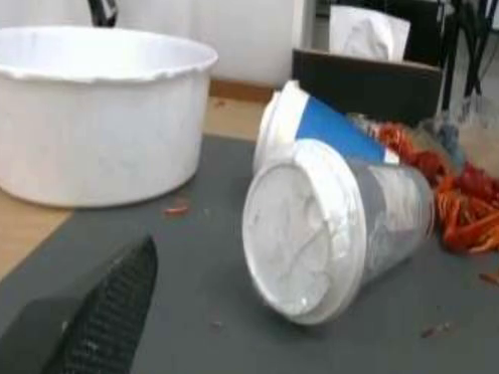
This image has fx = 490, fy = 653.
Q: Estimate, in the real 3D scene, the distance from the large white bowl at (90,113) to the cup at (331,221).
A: 22.1 centimetres
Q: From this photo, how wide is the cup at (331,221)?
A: 11.8 centimetres
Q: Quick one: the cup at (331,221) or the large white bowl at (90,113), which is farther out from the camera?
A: the large white bowl
